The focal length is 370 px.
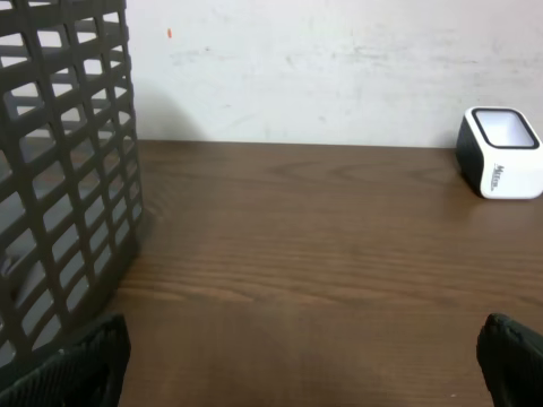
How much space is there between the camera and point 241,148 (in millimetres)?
601

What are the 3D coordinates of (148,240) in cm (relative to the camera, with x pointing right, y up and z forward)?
(-13.0, -3.9, 40.3)

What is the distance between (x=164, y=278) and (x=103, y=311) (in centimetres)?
5.6

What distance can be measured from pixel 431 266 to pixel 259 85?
1.220 ft

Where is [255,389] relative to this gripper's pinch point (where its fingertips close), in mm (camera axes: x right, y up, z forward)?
(-18, -95, 160)

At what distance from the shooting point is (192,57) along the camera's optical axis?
0.558 meters

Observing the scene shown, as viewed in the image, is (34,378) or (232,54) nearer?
(34,378)

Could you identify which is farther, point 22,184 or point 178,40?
point 178,40

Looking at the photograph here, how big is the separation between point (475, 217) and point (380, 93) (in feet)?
0.804

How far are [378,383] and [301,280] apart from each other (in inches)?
4.54

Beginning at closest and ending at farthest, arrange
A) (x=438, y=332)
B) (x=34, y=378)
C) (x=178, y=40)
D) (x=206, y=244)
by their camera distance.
1. (x=34, y=378)
2. (x=438, y=332)
3. (x=206, y=244)
4. (x=178, y=40)

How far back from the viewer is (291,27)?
1.714 ft

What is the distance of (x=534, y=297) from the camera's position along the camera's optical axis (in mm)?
312

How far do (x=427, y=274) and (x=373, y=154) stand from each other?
0.273 meters

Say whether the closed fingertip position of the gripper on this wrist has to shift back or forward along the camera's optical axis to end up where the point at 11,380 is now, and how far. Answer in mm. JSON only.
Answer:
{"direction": "back", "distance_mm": 29}

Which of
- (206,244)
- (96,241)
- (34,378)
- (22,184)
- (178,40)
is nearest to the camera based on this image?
(34,378)

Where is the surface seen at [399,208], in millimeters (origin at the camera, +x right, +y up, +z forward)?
(158, -6, 441)

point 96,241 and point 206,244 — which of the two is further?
point 206,244

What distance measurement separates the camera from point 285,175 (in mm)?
518

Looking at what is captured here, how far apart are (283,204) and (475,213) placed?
237mm

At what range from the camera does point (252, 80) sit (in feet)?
1.860

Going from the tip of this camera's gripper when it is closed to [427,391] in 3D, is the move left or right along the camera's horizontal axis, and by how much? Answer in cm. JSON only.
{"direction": "right", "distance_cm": 10.2}

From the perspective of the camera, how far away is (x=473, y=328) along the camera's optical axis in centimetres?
28.8

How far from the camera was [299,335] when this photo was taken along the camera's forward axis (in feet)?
0.957

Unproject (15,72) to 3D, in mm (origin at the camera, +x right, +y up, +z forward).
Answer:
(-123, 63, 187)

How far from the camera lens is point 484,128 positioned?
461 millimetres

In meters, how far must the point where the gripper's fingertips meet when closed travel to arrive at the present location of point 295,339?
0.208
